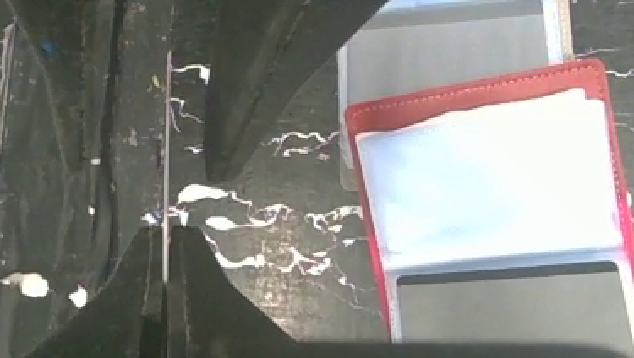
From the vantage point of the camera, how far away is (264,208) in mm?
364

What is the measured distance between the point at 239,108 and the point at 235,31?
16 mm

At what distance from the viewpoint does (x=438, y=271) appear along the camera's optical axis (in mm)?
326

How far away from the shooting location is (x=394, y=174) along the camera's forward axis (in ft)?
1.053

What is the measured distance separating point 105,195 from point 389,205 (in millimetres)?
154

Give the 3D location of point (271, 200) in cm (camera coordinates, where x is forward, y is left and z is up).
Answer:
(36.4, 2.4, -1.0)

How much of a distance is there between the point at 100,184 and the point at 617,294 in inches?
9.66

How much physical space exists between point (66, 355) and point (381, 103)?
258 mm

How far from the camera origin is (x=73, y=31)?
0.367 ft

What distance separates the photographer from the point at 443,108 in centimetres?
31.8

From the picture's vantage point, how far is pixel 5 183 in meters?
0.390

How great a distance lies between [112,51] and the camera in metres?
0.395

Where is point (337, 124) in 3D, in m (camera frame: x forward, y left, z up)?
(0.363, -0.008, 0.027)

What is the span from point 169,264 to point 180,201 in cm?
25.8

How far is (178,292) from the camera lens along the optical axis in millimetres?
102

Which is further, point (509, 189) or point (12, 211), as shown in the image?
point (12, 211)

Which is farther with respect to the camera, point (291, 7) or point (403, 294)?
point (403, 294)

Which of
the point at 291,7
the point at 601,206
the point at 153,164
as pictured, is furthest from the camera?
the point at 153,164

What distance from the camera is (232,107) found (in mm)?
153

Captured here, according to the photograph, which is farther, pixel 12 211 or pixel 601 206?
pixel 12 211

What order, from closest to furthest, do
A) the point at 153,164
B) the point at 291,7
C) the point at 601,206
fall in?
the point at 291,7 < the point at 601,206 < the point at 153,164

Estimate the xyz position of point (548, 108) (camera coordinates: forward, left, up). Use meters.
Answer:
(0.311, -0.089, 0.028)

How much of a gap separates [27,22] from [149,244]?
4.3cm
